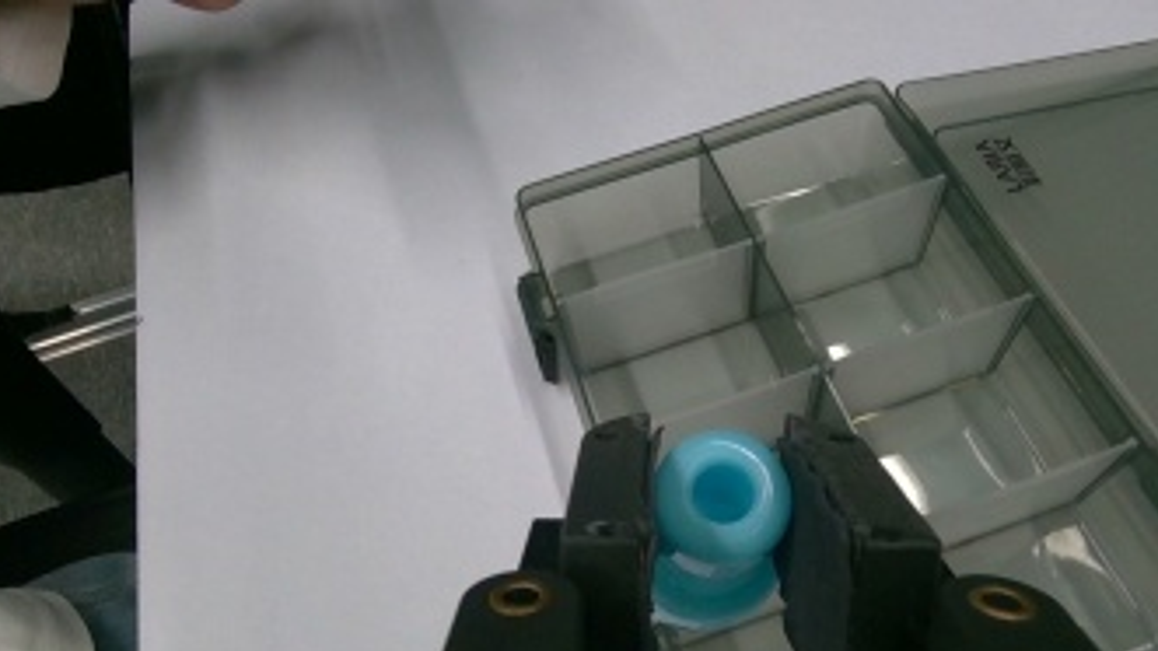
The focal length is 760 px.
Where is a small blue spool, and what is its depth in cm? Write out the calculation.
Position in the image: (718, 477)
Edge pixels: (722, 432), (722, 621)
Span in the image = 621 - 432 = 189 px
Real span ≈ 2.5 cm
Depth = focal length × real span / span in the image = 760 × 2.5 / 189 = 10.1 cm
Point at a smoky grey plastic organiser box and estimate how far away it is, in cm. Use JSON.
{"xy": [1019, 267], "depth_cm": 22.0}
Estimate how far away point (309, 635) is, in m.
0.23
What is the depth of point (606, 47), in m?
0.34
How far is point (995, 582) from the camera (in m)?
0.07
